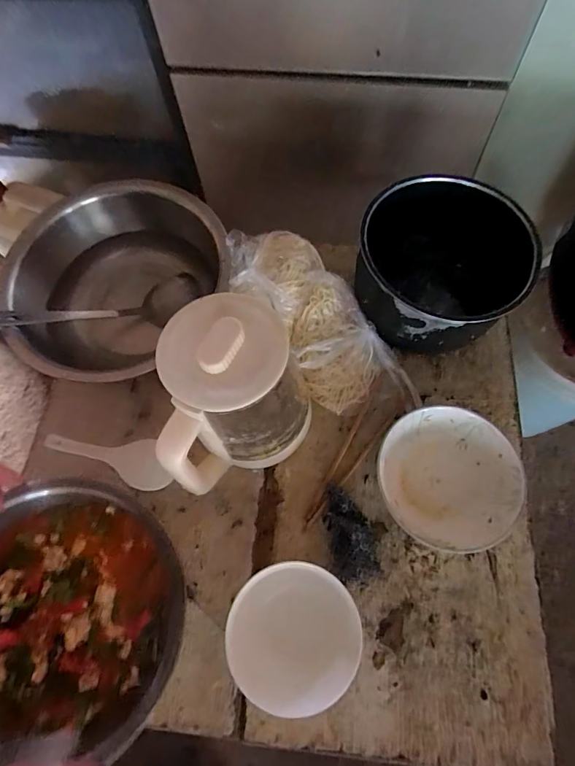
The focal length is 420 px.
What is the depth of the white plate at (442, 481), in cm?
53.2
